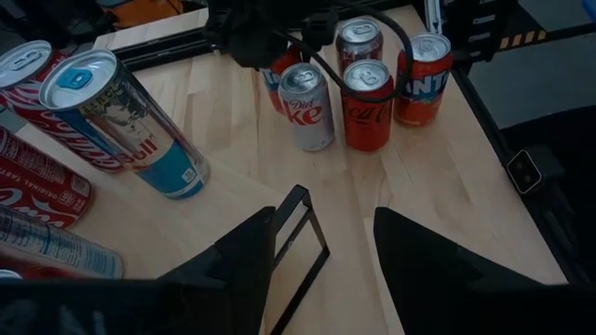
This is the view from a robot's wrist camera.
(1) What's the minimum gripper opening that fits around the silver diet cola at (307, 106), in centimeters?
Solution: about 5.9 centimeters
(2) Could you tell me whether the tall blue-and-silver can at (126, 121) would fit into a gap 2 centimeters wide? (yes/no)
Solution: no
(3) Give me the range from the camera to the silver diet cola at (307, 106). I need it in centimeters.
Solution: about 37.7 centimeters
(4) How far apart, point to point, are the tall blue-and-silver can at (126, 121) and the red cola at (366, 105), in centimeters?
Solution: about 25.7 centimeters
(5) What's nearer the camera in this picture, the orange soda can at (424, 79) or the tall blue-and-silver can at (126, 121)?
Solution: the tall blue-and-silver can
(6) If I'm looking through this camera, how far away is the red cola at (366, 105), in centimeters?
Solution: about 36.1 centimeters
